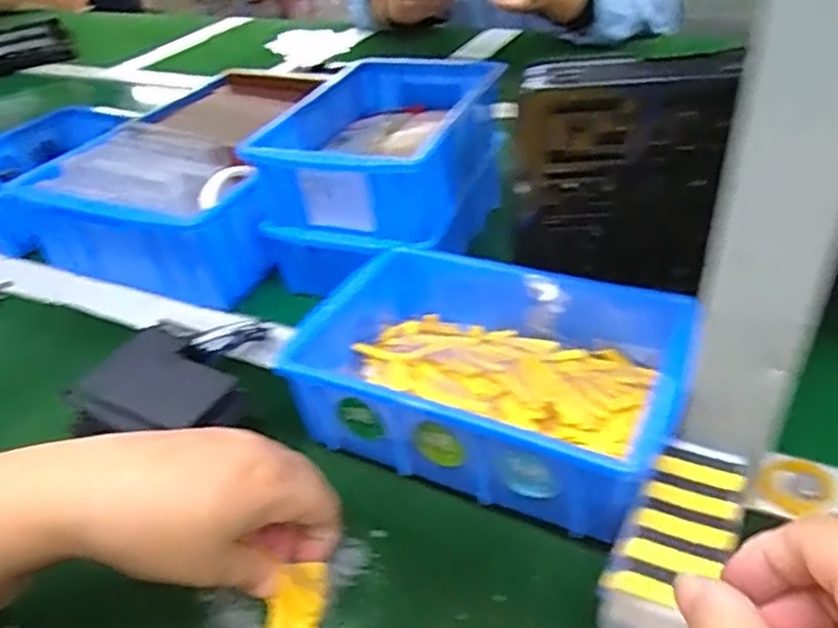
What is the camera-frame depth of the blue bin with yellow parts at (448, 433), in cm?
38.8
